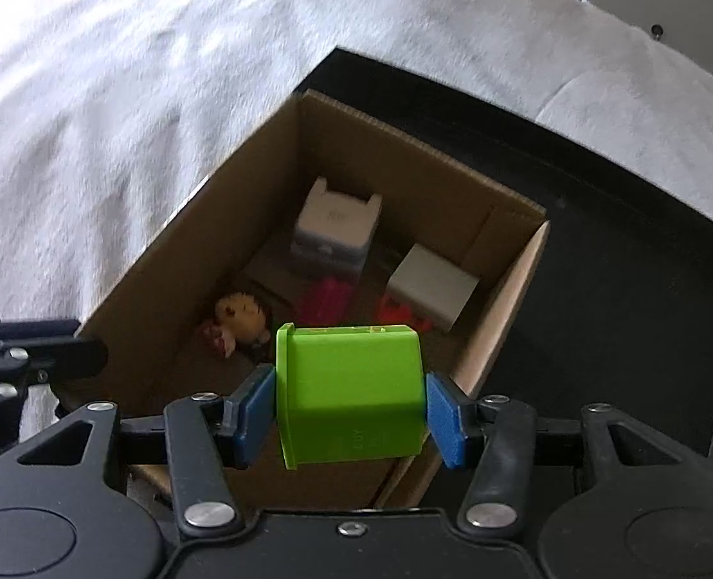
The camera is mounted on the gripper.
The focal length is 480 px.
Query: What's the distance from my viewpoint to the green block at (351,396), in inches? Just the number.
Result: 5.3
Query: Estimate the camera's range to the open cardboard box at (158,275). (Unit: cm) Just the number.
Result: 21.9
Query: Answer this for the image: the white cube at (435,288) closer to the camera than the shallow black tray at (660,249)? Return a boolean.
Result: True
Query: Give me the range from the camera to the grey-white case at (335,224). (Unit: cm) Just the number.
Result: 27.0
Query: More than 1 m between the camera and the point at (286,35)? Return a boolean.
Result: False
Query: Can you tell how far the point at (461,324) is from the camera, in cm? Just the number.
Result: 29.0
